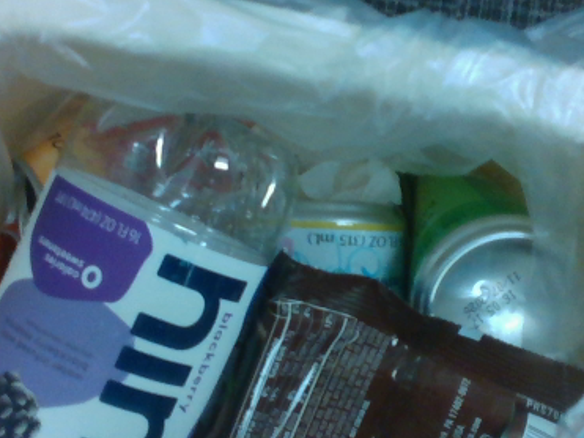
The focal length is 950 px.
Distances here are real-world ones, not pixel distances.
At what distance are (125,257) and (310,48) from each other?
6.8 centimetres

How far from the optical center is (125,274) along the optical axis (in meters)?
0.231

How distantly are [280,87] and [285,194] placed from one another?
0.058 meters

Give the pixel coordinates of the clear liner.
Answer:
[528, 73]

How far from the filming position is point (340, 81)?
21.2 centimetres

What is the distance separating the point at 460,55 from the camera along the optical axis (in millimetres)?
215

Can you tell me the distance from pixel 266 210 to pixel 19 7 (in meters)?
0.089

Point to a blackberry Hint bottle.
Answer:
(103, 356)

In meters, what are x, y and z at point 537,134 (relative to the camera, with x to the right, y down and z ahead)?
(0.057, -0.020, 0.224)

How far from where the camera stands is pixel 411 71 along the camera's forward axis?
213mm

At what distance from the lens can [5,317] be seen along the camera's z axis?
241 millimetres

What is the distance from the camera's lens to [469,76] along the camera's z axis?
0.215 meters

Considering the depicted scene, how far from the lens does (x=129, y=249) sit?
0.231 metres

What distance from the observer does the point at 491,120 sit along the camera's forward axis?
220mm

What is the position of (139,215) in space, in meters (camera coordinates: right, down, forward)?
(-0.037, -0.001, 0.232)
